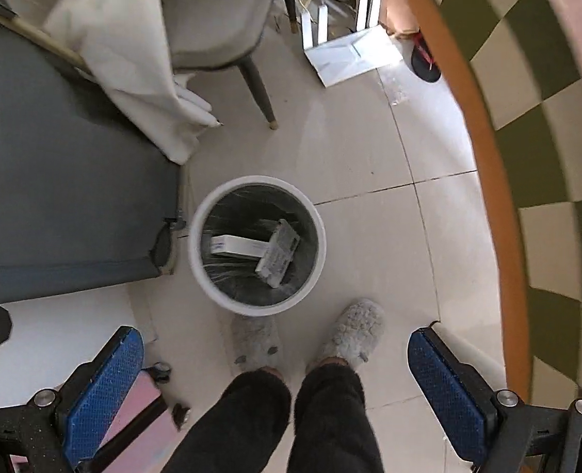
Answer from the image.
<question>Is pixel (x=451, y=128) out past 44 centimetres from the camera?</question>
<answer>Yes</answer>
<question>How much deeper does pixel (x=238, y=132) sit in the image than pixel (x=240, y=293) (cm)?</question>
<answer>22.1 centimetres</answer>
<question>Depth to pixel (x=217, y=69), please. [cm]</question>
<answer>44.9 centimetres</answer>
<question>delta depth pixel (x=350, y=408) vs pixel (x=497, y=225) (cm)?</question>
<answer>24.8 centimetres</answer>
<question>Distance, pixel (x=350, y=408) to pixel (x=147, y=370) (cm)?</question>
<answer>57.4 centimetres</answer>
<question>the depth at pixel (x=147, y=370) (cm)?</question>
<answer>77.4 centimetres</answer>
<question>How distant is pixel (x=451, y=128) from pixel (x=238, y=132) (cm)?</question>
<answer>59.4 centimetres</answer>
